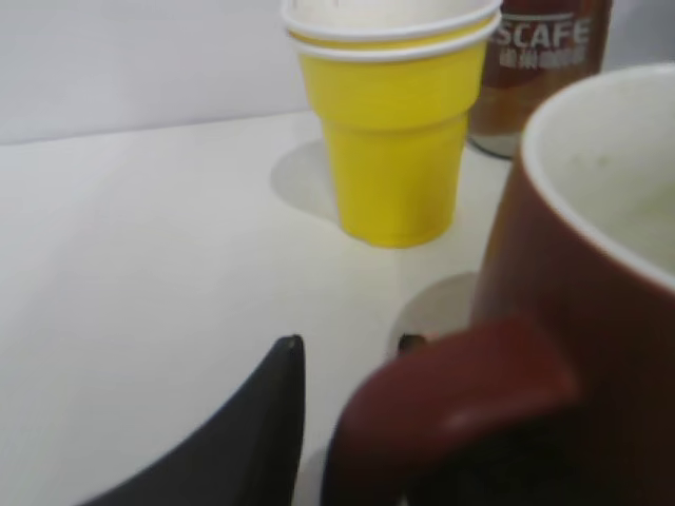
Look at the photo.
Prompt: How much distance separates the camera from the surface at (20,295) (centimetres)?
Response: Around 19.7 cm.

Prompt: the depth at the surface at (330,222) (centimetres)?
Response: Around 21.4 cm.

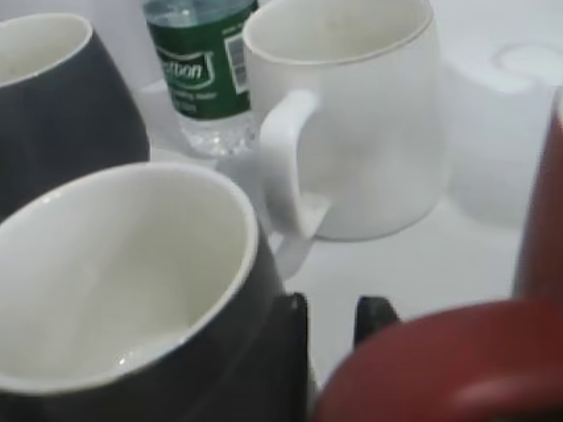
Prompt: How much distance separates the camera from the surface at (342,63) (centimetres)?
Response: Around 23.6 cm.

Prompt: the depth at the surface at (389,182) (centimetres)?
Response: Around 26.6 cm.

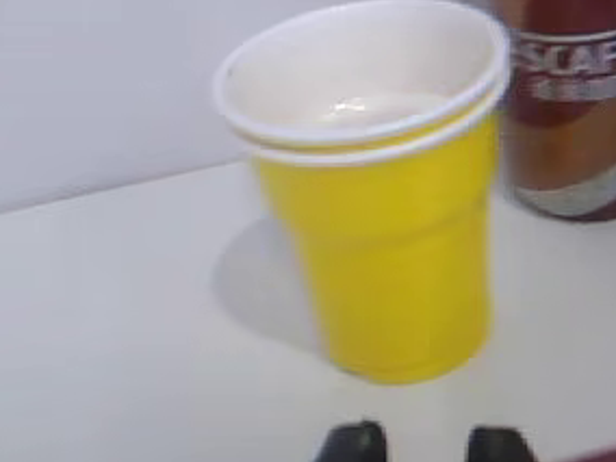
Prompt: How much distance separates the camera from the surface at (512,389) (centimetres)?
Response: Around 27.1 cm.

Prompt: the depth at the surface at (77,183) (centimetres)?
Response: Around 40.2 cm.

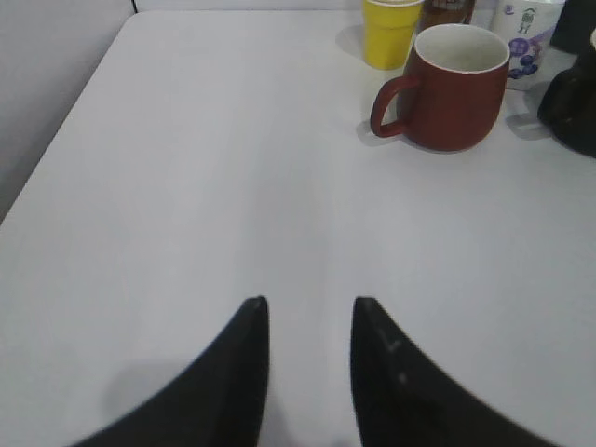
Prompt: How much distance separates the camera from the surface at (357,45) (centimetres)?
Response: Around 54.7 cm.

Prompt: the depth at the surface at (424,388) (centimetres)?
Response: Around 7.5 cm.

